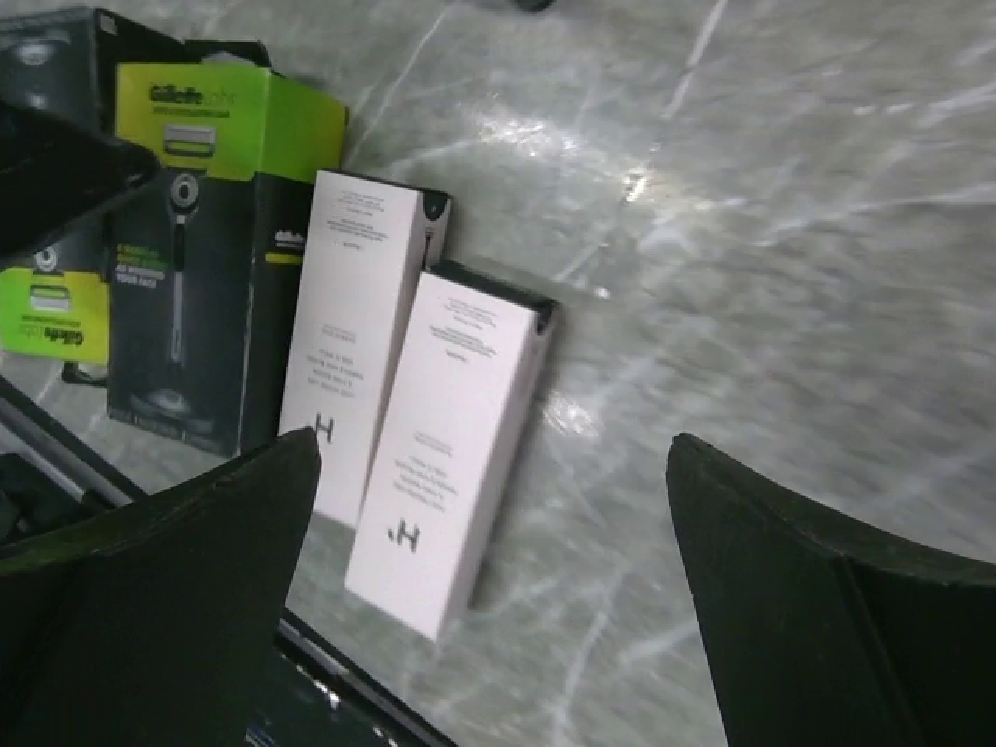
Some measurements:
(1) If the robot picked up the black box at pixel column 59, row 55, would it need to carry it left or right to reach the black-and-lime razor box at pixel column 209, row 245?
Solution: Right
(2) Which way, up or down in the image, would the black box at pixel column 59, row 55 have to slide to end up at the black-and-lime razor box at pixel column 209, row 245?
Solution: Down
